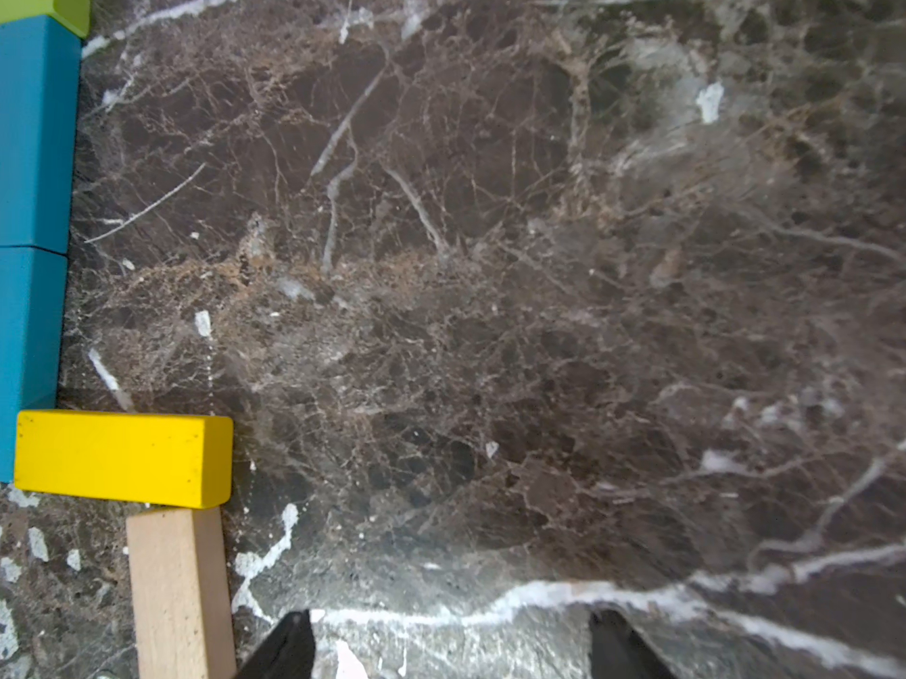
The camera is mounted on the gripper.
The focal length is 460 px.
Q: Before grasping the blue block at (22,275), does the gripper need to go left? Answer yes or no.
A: yes
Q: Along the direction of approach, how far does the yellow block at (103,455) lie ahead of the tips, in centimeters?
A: ~7.6 centimeters
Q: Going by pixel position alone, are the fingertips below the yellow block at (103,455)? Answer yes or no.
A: yes
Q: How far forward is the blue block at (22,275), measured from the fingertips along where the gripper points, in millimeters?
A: ~117 millimeters
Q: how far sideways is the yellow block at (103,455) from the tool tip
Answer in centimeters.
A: 13.0 centimeters to the left
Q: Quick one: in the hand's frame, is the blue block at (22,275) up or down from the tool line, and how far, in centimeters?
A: 4.1 centimeters up
